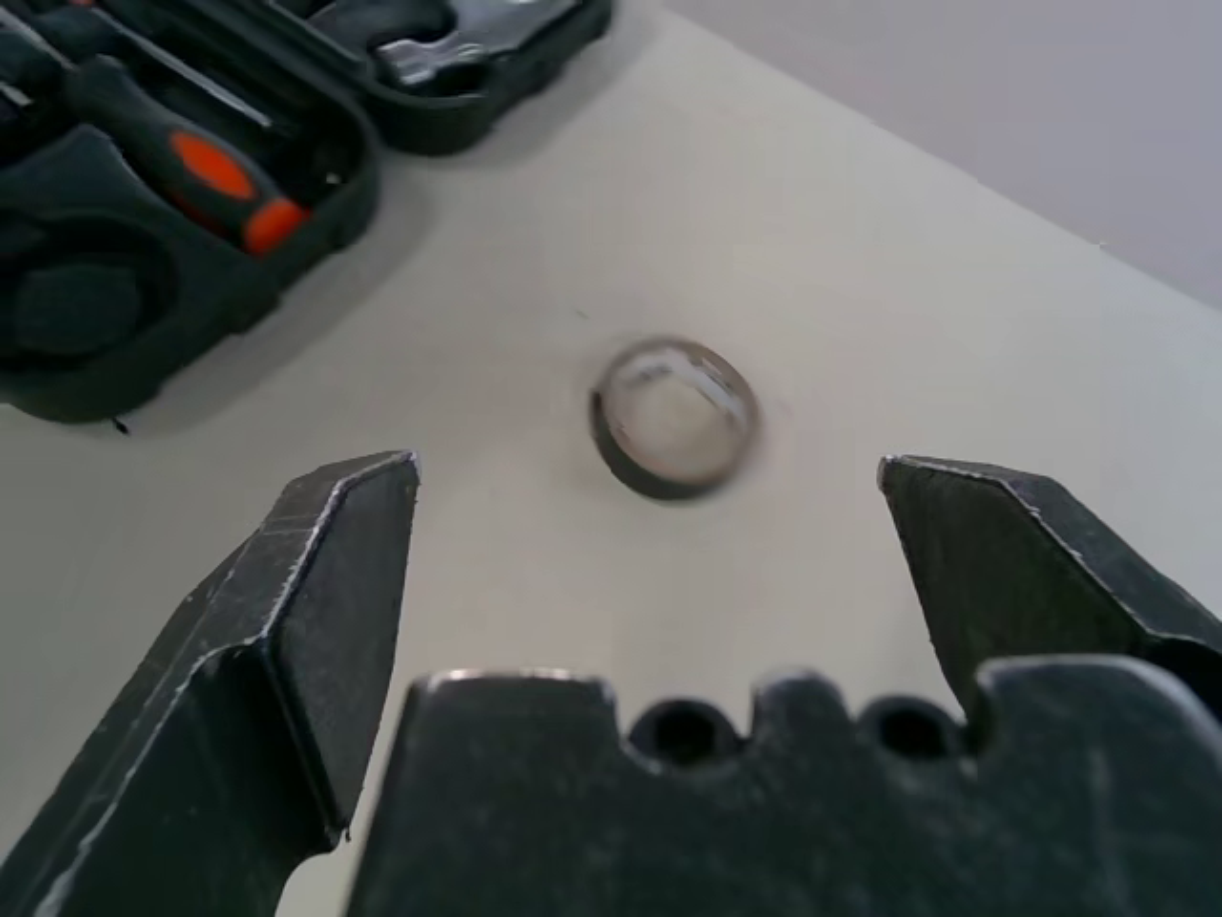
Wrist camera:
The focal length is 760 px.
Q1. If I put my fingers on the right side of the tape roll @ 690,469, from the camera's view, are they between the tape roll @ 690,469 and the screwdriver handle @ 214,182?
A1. no

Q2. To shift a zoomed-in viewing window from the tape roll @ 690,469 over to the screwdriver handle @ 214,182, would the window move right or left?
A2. left

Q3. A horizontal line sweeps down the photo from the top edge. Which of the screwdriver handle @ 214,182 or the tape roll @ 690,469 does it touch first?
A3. the screwdriver handle

